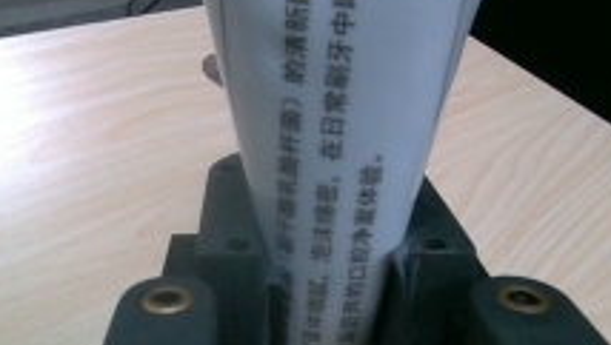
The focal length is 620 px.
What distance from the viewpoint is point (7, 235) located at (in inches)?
10.28

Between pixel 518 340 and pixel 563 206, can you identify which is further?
pixel 563 206

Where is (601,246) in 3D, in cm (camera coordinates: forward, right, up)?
(38.3, 17.4, -4.4)

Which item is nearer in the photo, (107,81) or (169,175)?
(169,175)

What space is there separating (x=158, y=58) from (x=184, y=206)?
0.456ft

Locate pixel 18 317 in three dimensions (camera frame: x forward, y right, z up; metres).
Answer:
(0.234, -0.112, -0.057)

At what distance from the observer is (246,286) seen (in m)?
0.077

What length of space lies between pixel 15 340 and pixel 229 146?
0.164 meters

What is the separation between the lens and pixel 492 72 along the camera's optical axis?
52.7cm

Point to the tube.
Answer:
[346, 35]

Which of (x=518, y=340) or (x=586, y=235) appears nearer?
(x=518, y=340)

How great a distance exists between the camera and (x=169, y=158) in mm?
331

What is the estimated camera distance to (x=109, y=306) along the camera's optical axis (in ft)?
0.820

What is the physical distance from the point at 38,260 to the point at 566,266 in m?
0.279

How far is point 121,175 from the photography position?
310mm

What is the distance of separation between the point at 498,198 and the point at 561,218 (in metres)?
0.040

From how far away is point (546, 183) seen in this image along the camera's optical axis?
42.0 centimetres

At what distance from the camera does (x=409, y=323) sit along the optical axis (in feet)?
0.266
